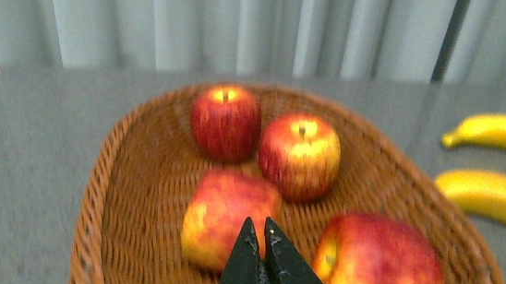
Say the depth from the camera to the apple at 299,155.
Approx. 290 mm

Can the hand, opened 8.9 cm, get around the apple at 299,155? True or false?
True

